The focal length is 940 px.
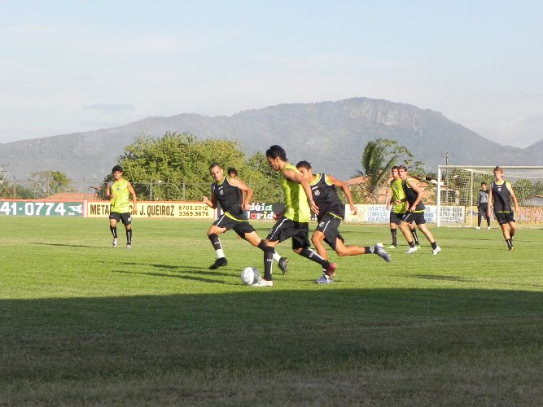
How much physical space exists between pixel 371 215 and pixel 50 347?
49.2 m

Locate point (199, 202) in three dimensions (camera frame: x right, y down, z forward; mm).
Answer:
(-4721, -80, 61781)

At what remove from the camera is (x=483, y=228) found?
1788 inches

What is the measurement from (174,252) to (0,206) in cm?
4278

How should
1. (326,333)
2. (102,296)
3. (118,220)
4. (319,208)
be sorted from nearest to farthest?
(326,333) < (102,296) < (319,208) < (118,220)

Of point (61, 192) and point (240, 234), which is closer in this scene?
point (240, 234)

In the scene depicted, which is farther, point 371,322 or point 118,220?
point 118,220

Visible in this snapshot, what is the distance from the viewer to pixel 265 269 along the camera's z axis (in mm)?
13086

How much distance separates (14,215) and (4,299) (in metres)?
50.4

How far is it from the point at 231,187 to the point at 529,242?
15.1 metres

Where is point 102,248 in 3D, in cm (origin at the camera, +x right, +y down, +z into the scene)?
(-409, 110, 2273)

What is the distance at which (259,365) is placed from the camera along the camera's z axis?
6531 mm

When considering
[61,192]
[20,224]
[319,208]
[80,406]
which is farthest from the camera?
[61,192]

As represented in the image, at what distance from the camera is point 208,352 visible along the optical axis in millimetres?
7102

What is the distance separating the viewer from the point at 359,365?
21.5 feet

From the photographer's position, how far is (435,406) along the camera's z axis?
5.33 meters

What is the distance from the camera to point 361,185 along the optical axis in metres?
61.3

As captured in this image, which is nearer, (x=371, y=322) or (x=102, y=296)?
(x=371, y=322)

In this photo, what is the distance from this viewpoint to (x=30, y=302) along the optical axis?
10.5 m

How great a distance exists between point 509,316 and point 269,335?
2.92m

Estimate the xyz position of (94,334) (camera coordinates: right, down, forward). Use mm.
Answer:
(-1519, 1118, 8023)

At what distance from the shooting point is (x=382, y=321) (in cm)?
913

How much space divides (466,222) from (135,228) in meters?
20.6
